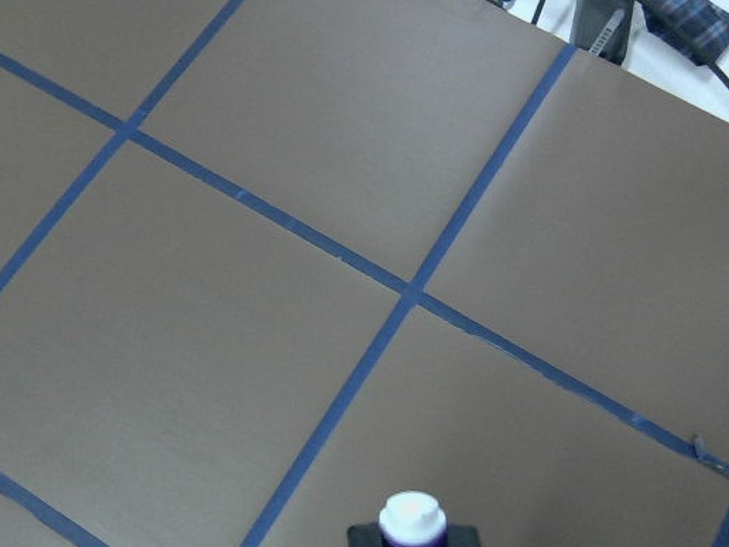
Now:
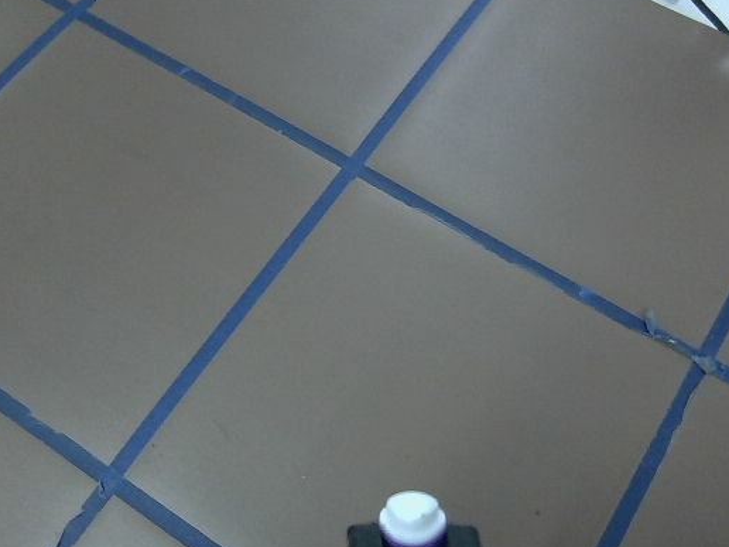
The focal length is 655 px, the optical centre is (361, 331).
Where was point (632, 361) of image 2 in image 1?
[683, 487]
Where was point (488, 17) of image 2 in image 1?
[533, 130]
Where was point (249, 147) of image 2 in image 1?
[310, 275]
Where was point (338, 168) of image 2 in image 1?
[398, 295]
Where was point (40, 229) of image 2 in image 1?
[113, 367]
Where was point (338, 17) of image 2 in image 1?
[387, 132]
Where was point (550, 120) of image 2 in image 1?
[597, 240]
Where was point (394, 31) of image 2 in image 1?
[443, 147]
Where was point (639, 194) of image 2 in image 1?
[684, 316]
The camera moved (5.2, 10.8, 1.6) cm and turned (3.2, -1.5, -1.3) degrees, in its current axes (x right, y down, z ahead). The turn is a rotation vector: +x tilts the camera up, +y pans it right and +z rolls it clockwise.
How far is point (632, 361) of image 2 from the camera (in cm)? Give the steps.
In image 1: (683, 487)
Lens distortion: small
Corrected for the turn = (683, 487) rotated by (-3.2, 1.5, 1.3) degrees = (706, 536)
Disparity in y = 536 - 361 = 175 px
Pixels from centre = 536 - 331 = 205 px
Depth = (focal length · move down - pixels from centre · move ahead) / disparity = (655 · 10.8 - 205 · 1.6) / 175 = (7074 - 328) / 175 = 6746 / 175 = 38.5 cm
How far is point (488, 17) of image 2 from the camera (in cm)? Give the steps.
In image 1: (533, 130)
Lens distortion: small
Corrected for the turn = (533, 130) rotated by (-3.2, 1.5, 1.3) degrees = (553, 172)
Disparity in y = 172 - 17 = 155 px
Pixels from centre = 172 - 331 = -159 px
Depth = (focal length · move down - pixels from centre · move ahead) / disparity = (655 · 10.8 - (-159) · 1.6) / 155 = (7074 - (-254.4)) / 155 = 7328.4 / 155 = 47.3 cm
